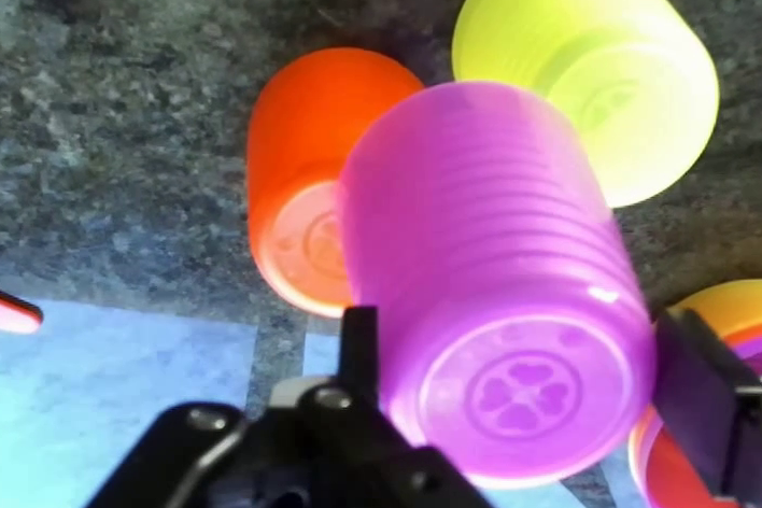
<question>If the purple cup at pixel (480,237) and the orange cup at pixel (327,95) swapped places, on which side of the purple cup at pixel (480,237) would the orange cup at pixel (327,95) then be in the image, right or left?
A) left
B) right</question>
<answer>B) right</answer>
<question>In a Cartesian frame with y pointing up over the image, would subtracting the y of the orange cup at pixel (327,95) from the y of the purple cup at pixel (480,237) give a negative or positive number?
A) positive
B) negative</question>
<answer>B) negative</answer>
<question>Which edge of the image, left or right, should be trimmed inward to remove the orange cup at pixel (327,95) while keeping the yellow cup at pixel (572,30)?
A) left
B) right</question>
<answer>A) left</answer>
